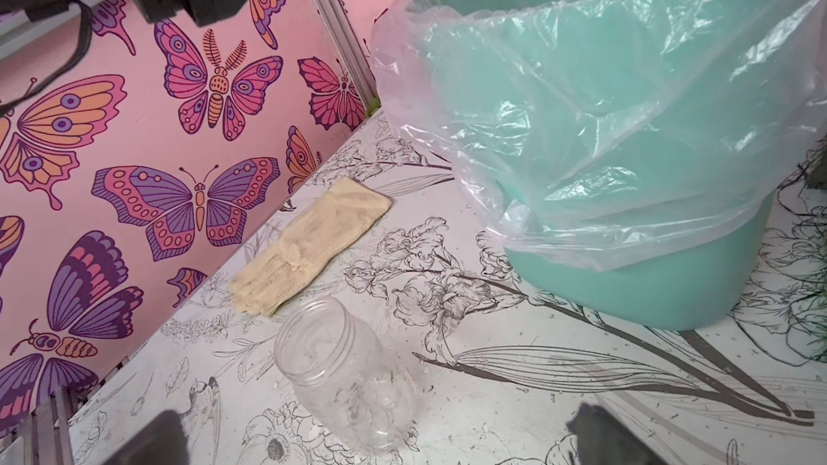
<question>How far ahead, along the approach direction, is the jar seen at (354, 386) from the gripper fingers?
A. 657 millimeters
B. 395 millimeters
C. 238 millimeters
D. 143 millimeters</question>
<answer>D</answer>
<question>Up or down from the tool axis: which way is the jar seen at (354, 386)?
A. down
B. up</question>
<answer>A</answer>
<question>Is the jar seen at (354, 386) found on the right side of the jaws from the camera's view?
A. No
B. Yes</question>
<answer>A</answer>
